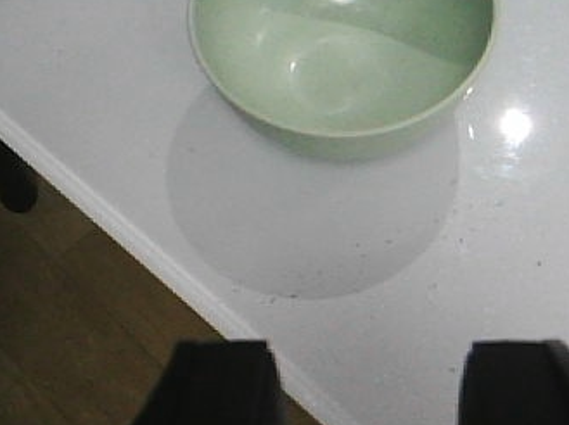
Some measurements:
With the spot at pixel (502, 313) as zero, what's the depth of the spot at pixel (68, 97)?
=> 2.7 in behind.
What's the depth to the green bowl at (341, 23)?
=> Its depth is about 16.4 in.
How far does the spot at pixel (303, 0) lie from the point of view of this shot?
=> Estimated at 16.3 in.
